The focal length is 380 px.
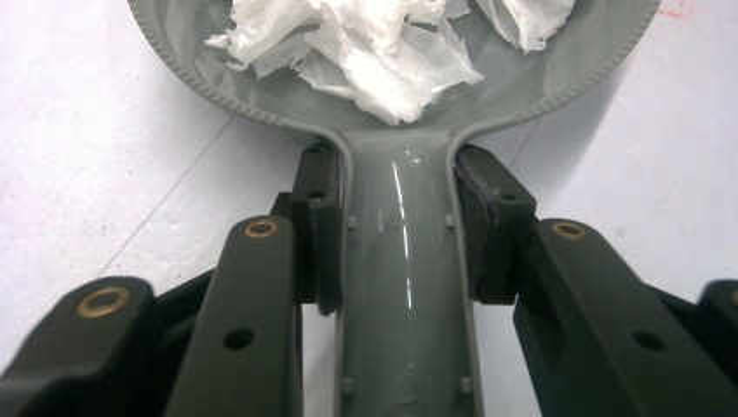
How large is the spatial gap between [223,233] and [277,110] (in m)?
0.045

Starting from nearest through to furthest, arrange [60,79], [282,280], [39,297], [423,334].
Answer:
1. [282,280]
2. [423,334]
3. [39,297]
4. [60,79]

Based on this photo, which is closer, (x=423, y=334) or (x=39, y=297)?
(x=423, y=334)

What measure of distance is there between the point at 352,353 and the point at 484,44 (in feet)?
0.350

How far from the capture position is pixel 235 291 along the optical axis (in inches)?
2.36

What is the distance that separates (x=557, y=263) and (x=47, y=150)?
166 mm

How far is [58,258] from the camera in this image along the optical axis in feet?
0.405

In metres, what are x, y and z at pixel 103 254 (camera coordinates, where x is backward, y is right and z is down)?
(-0.123, -0.087, 0.015)

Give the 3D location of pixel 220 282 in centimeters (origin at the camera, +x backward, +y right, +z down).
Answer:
(-6.2, -2.4, 1.2)

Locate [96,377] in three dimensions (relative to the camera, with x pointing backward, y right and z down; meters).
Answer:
(-0.046, -0.033, 0.021)

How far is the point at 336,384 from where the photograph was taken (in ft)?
0.266

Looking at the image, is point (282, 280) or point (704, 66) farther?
point (704, 66)

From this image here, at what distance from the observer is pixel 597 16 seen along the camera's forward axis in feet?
0.373

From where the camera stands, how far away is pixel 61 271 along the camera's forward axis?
0.401 feet

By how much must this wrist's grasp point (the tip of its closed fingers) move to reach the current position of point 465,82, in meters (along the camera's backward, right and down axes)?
(-0.015, 0.027, -0.036)

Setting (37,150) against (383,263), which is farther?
(37,150)

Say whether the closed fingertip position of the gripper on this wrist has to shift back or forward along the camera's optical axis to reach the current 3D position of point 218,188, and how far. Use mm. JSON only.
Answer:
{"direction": "forward", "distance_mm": 20}

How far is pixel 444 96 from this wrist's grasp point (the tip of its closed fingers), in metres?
0.039

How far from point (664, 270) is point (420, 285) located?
8.6 cm

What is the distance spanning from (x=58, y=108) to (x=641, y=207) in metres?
0.208

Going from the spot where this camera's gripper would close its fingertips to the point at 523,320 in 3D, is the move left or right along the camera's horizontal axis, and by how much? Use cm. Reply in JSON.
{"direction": "right", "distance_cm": 2.8}

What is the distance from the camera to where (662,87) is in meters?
0.134

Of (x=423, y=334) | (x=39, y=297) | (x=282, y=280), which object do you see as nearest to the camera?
(x=282, y=280)

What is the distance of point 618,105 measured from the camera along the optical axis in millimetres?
133

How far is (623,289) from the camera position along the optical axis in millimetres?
60

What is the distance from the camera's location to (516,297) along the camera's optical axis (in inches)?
3.33

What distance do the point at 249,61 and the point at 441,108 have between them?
0.065 m
